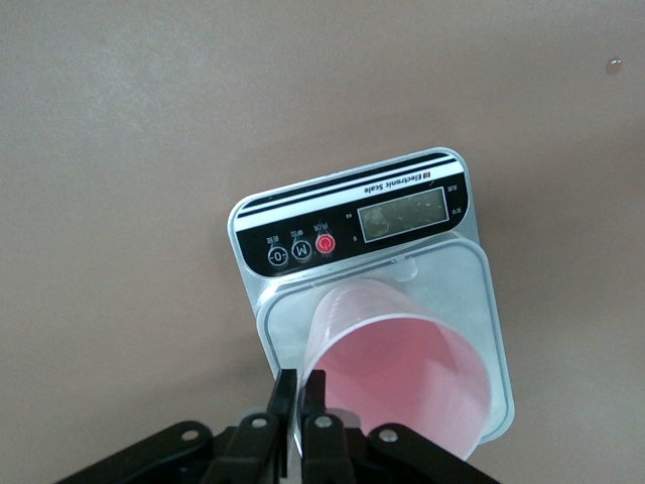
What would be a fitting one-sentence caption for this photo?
A black gripper at the rim of a pink cup over an electronic scale.
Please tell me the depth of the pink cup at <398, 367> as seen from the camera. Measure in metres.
about 0.223m
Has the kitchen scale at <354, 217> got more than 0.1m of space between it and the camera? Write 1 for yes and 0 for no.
1
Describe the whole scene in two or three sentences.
An electronic scale with a black control panel, a display and three round buttons sits on a plain brownish surface. A pink cup is over its weighing platform, with its open end facing the camera. Black gripper fingers reach in from the bottom edge and meet at the cup's rim.
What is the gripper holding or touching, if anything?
The rim of a pink cup
